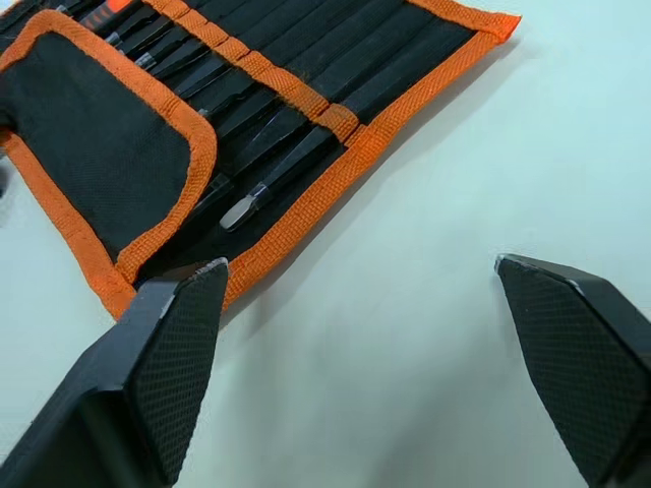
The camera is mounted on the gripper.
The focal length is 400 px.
Question: From the camera, how far is the spot at (238, 367)?
[a] 11.4cm
[b] 3.9cm
[c] 2.2cm
[d] 6.6cm
Answer: a

Question: Which object has the greater depth, the spot at (92, 318) or the spot at (518, 259)?
[a] the spot at (92, 318)
[b] the spot at (518, 259)
Answer: a

Question: I'd like the distance from the camera to the spot at (78, 215).
[a] 14.2cm
[b] 8.2cm
[c] 24.3cm
Answer: a

Question: So how far away from us is the spot at (72, 113) in this picture?
[a] 16.5cm
[b] 10.5cm
Answer: a

